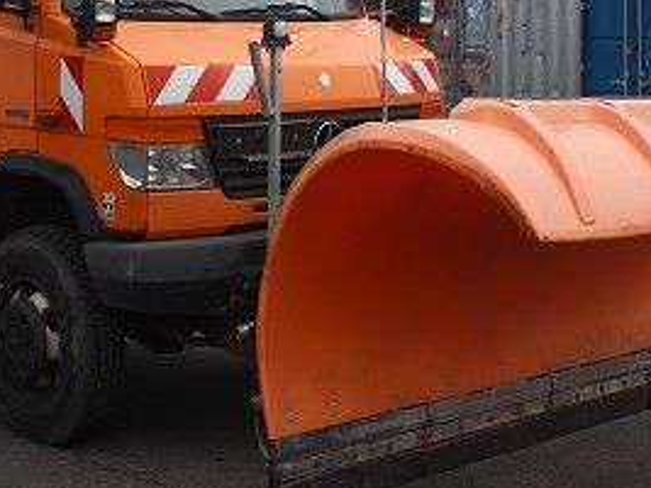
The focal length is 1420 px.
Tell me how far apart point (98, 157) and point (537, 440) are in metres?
1.91

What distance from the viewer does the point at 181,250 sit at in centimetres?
527

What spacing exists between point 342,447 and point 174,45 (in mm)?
1779

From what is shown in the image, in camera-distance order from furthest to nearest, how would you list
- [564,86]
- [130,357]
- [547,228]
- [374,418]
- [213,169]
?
[564,86], [130,357], [213,169], [374,418], [547,228]

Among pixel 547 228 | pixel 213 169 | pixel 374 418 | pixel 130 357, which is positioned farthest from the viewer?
pixel 130 357

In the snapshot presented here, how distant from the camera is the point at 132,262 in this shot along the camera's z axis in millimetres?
5244

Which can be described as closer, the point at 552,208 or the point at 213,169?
the point at 552,208

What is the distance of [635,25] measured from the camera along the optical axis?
1642cm

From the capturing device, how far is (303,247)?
14.6 feet

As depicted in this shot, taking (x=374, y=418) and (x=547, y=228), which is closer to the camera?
(x=547, y=228)

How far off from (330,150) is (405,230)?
0.74 meters

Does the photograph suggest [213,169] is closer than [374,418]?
No

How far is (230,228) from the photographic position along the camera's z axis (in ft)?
18.0

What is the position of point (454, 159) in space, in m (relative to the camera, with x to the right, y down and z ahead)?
(0.34, -0.22, 3.78)

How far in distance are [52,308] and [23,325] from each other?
178 millimetres

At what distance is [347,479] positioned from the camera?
449cm

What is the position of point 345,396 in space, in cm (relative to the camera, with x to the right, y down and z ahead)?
(6, 48, 459)

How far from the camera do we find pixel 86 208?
5.41 m

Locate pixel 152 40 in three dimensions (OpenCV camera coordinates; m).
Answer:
(-0.67, -0.78, 5.40)

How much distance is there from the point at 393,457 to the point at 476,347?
0.63m

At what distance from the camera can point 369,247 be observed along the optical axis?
471 cm

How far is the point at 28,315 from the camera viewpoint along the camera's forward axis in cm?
575

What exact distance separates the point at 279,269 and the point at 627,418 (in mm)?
2356
